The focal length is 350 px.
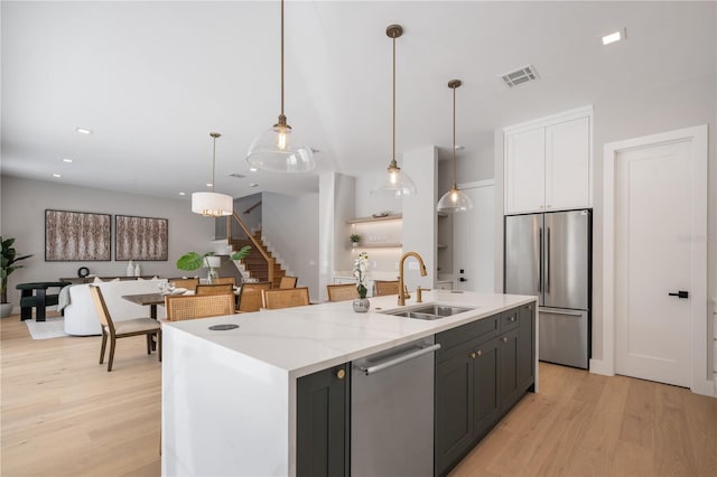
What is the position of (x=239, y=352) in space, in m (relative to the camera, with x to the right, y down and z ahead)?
(-0.46, 0.44, 1.35)

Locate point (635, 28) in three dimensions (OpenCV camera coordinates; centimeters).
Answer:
(206, -156, 260)

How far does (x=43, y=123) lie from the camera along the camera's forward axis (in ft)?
14.6

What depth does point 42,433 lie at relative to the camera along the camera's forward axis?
2477 millimetres

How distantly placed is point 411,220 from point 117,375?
166 inches

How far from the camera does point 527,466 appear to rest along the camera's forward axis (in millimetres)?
2104

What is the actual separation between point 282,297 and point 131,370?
207 centimetres

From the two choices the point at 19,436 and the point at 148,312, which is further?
the point at 148,312

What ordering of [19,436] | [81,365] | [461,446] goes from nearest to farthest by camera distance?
[461,446] → [19,436] → [81,365]

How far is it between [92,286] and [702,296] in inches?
255

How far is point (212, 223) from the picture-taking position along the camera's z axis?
1097cm

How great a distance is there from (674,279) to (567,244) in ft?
3.18

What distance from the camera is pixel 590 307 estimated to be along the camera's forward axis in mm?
3834

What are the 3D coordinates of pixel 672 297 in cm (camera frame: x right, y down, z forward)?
(311, 58, 346)

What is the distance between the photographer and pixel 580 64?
3.07m

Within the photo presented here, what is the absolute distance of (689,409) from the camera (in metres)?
2.89

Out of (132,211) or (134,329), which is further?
(132,211)

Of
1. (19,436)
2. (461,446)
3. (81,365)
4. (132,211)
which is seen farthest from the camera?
(132,211)

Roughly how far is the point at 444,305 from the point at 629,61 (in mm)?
2663

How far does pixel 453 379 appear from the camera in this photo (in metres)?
1.99

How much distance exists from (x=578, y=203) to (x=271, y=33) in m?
3.59

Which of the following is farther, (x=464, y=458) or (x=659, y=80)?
(x=659, y=80)

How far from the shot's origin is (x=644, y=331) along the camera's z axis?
3.60m
